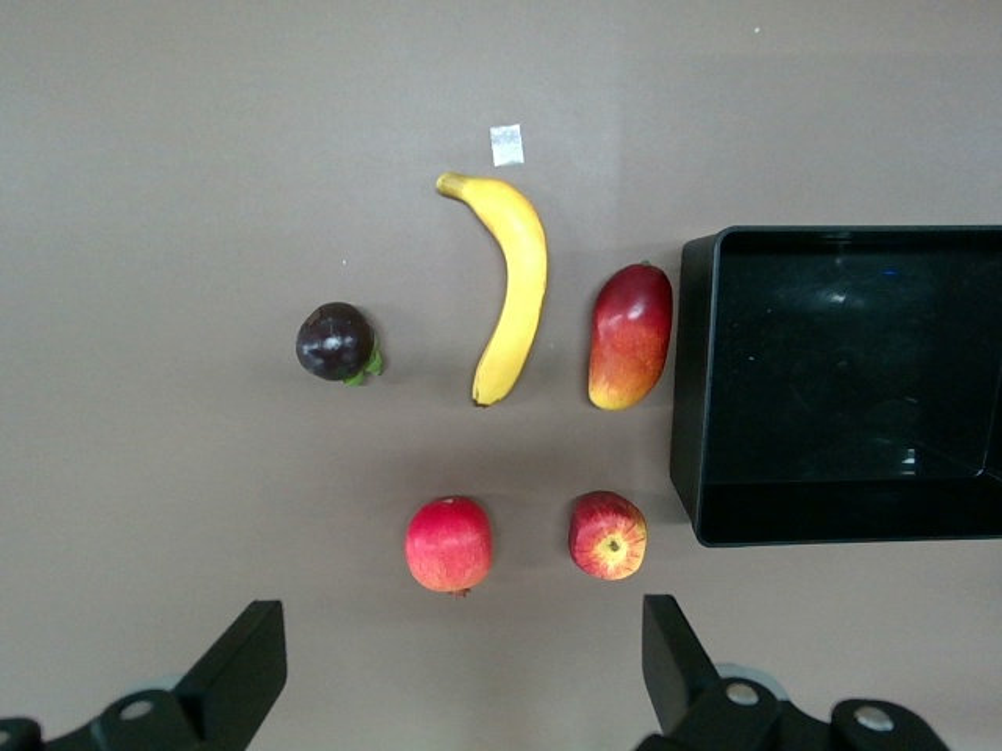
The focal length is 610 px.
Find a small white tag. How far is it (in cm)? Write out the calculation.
Location: (504, 144)
Endpoints: (504, 125), (509, 164)
Apparent size = sqrt((509 - 504)**2 + (164 - 125)**2) = 39 px
Actual size ~ 3.0 cm
Depth = focal length * actual size / apparent size = 610 * 3.0 / 39 = 46.9 cm
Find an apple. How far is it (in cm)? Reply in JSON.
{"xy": [609, 537], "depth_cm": 50.3}
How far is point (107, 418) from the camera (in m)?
0.523
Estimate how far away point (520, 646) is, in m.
0.592
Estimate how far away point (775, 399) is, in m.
0.543
